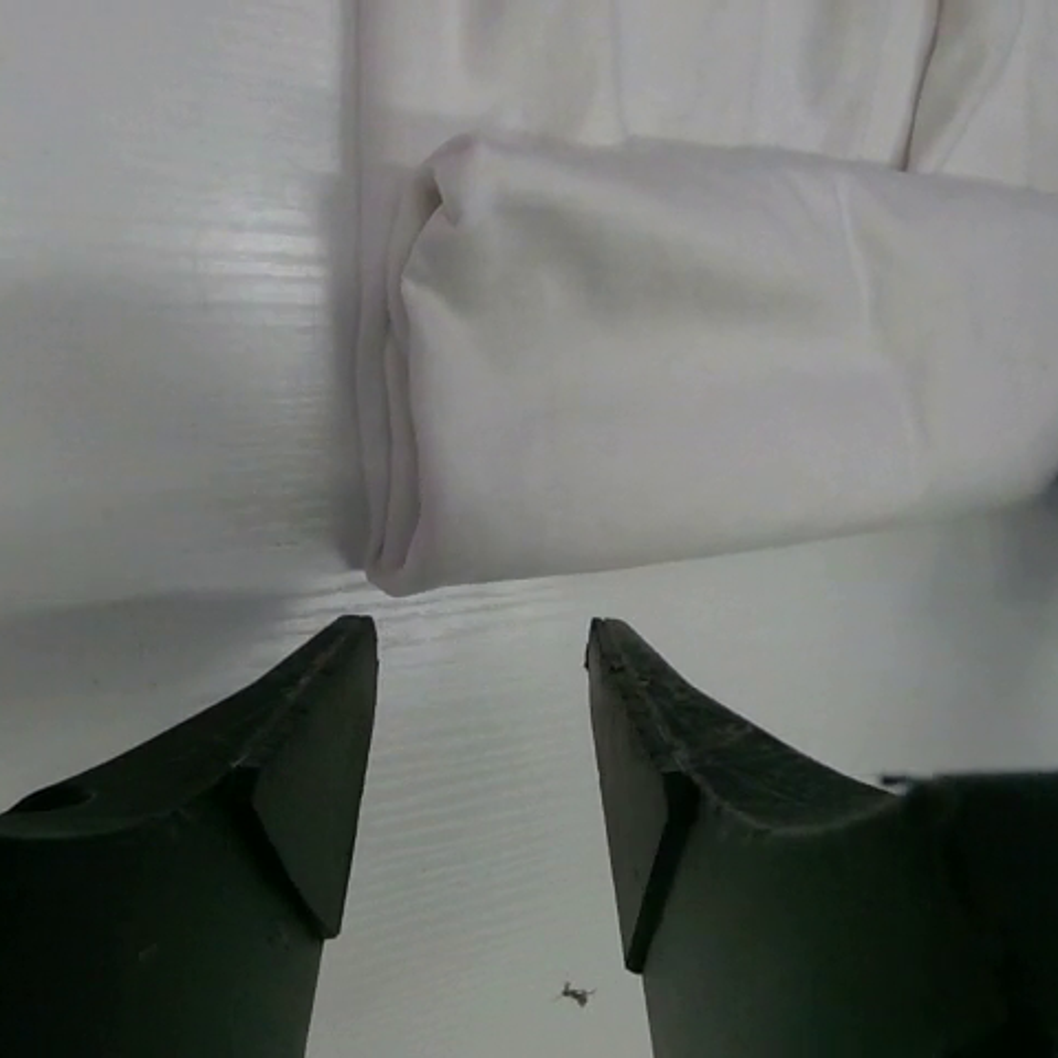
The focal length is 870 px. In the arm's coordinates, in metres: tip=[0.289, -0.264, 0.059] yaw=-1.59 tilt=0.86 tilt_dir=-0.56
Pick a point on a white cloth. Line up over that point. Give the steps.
White cloth: at (673, 342)
Spot straight below the gripper: (394, 590)
Offset right in the picture ≈ 0.059 m
Offset up in the picture ≈ 0.051 m
Picture right, in the arm's axes = (cos(yaw), sin(yaw)) = (cos(-1.59), sin(-1.59)) = (-0.019, -1.000)
Picture up, in the arm's axes = (-sin(yaw), cos(yaw)) = (1.000, -0.019)
Move = offset right × picture right + offset up × picture up = 0.059 × (-0.019, -1.000) + 0.051 × (1.000, -0.019) = (0.050, -0.060) m
Goal = tip + move = (0.289, -0.264) + (0.050, -0.060) = (0.339, -0.324) m
Distance to move = √(0.050² + (-0.060)²) = 0.078 m
Lined up to begin with (within 0.02 m)? 0.078 ≥ 0.02, so no
